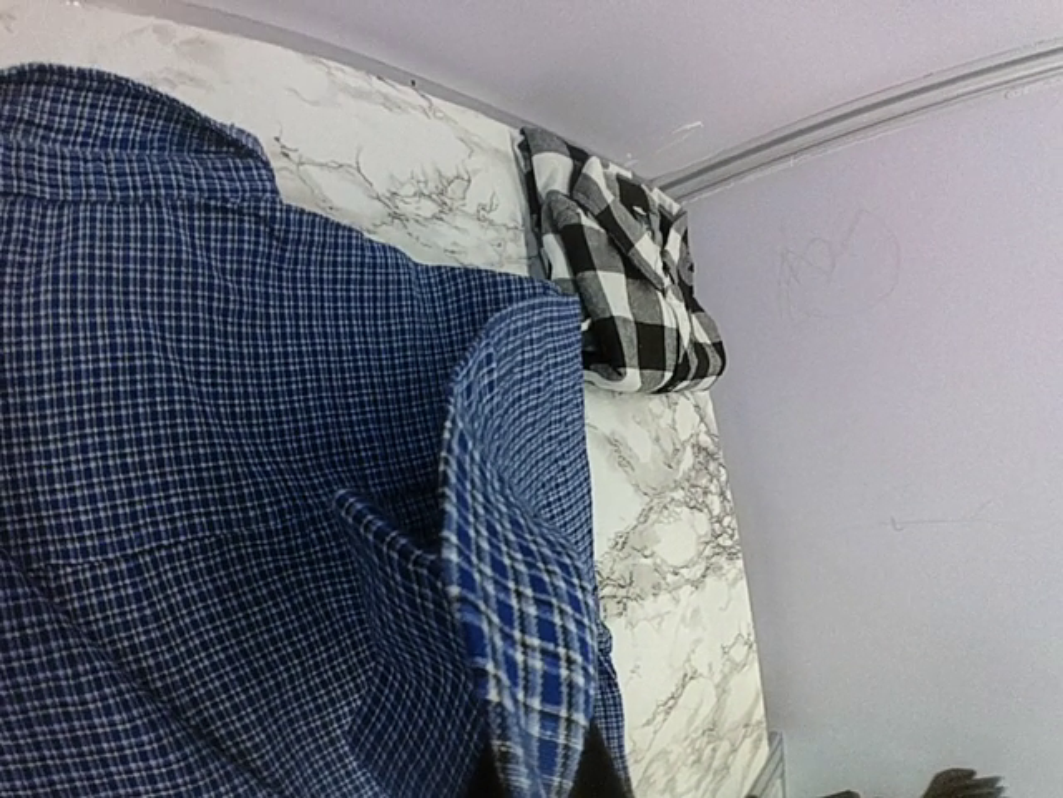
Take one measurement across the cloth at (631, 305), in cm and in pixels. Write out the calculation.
Actual span ≈ 19.0 cm
Edge pixels: (589, 155), (656, 391)
Span in the image = √((656 - 589)² + (391 - 155)²) = 245 px
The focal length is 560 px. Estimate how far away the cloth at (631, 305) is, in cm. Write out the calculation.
Depth = focal length × actual span / span in the image = 560 × 19.0 / 245 = 43.4 cm
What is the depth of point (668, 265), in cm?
46.4
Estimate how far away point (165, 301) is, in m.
0.189
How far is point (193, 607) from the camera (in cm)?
18.0
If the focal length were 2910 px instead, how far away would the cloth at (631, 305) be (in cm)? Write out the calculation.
Depth = focal length × actual span / span in the image = 2910 × 19.0 / 245 = 225.7 cm
